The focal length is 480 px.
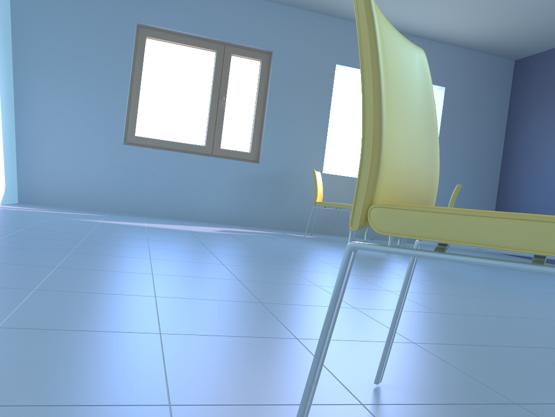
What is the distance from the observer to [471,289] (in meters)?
2.57

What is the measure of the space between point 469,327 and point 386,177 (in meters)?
1.16

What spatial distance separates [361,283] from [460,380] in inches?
48.3

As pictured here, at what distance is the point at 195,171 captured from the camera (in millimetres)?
5194

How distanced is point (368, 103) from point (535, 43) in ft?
19.5

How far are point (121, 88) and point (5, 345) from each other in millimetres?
4376

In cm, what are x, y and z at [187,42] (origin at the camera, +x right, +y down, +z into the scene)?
(-96, -178, 515)

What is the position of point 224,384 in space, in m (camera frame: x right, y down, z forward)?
(-0.10, 0.33, 0.91)

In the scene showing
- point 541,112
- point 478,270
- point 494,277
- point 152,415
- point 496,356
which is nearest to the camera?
point 152,415

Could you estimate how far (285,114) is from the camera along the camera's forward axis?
5.44 metres

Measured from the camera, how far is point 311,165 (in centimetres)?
556

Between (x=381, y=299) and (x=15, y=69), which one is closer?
(x=381, y=299)

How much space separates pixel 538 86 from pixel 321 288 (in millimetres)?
5114

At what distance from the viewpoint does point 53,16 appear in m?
4.73

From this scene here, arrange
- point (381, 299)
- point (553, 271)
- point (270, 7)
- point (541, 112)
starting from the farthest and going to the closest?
1. point (541, 112)
2. point (270, 7)
3. point (381, 299)
4. point (553, 271)

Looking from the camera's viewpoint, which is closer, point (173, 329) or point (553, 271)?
point (553, 271)

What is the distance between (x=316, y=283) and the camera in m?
2.18

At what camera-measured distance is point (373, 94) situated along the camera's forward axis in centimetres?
66

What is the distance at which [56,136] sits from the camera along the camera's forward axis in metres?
4.80

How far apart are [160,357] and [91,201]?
427 centimetres

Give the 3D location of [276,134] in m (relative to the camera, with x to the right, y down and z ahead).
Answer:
(-0.01, -0.83, 5.42)

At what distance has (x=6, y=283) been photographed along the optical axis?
1.47 meters

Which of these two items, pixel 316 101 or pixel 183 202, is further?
pixel 316 101
